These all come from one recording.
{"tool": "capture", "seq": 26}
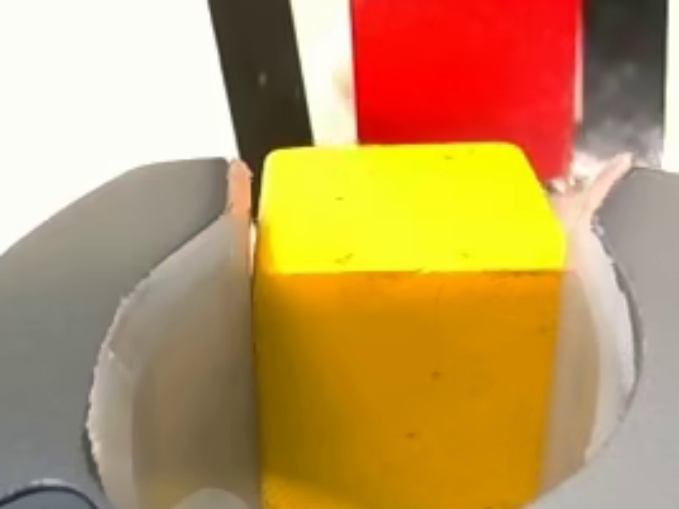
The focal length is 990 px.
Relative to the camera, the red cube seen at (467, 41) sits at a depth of 179 millimetres.
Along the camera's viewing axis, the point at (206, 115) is 230 millimetres out.
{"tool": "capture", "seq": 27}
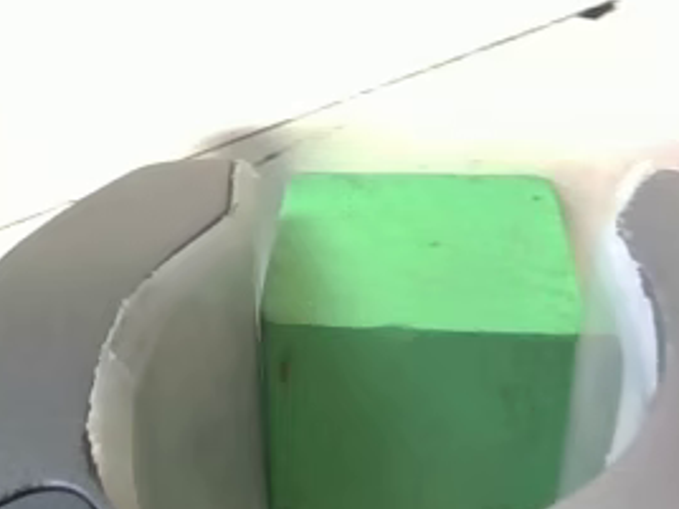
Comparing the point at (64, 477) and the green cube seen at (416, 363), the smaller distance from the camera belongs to the point at (64, 477).
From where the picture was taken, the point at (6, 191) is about 158 millimetres away.
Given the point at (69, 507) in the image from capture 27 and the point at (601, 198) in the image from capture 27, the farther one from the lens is the point at (601, 198) in the image from capture 27.
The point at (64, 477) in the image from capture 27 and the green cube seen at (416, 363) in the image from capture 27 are 53 millimetres apart.
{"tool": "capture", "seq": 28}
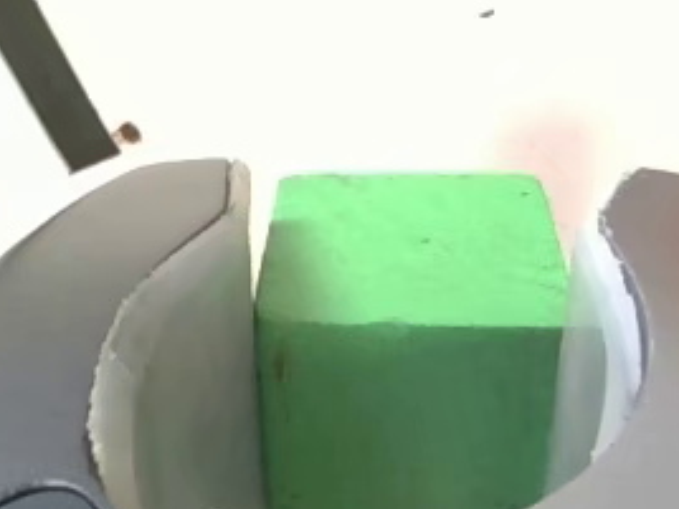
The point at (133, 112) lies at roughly 298 millimetres from the camera.
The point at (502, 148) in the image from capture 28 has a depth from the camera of 297 millimetres.
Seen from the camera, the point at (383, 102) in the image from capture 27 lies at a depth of 147 millimetres.
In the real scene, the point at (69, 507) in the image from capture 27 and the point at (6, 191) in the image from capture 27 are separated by 99 millimetres, point to point.
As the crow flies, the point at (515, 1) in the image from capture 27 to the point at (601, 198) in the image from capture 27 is 34 millimetres.
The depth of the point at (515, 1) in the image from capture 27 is 138 millimetres.
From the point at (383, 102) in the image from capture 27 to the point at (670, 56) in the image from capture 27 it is 40 millimetres.
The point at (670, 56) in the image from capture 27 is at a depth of 141 millimetres.
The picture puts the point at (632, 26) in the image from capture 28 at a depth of 278 millimetres.
